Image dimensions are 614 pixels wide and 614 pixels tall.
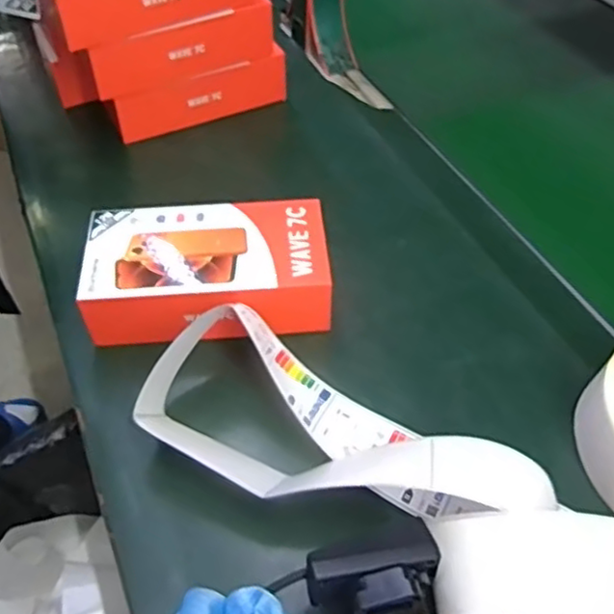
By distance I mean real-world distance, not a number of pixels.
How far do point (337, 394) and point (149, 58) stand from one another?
0.361 m

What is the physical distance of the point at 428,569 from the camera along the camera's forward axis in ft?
1.174

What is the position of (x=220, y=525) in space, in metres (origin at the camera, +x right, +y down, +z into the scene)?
(-0.056, 0.139, 0.436)

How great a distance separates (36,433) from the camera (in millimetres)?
622

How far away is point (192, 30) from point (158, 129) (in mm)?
109

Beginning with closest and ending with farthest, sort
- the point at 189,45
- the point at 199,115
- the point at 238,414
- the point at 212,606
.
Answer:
1. the point at 212,606
2. the point at 238,414
3. the point at 189,45
4. the point at 199,115

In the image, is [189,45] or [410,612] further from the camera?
[189,45]

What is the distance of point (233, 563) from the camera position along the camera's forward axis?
425 millimetres

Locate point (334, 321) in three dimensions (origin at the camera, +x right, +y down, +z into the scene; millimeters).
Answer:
(21, 10, 520)

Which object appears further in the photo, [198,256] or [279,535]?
[198,256]

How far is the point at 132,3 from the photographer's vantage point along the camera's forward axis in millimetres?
556

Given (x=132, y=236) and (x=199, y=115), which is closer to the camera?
(x=132, y=236)

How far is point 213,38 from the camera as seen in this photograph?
618mm

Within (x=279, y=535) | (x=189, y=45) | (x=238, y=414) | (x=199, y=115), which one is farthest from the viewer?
(x=199, y=115)

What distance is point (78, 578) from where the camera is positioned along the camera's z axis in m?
0.604

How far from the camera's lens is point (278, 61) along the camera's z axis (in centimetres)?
66.9

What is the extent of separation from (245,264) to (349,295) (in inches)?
3.84

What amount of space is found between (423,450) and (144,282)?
225mm

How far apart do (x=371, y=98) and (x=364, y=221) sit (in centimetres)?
19.0

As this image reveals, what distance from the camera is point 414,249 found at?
0.579 meters

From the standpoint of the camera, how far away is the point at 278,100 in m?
0.701

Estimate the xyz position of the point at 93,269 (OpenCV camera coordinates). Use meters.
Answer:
(-0.156, -0.029, 0.480)

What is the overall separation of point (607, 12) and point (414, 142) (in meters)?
0.429
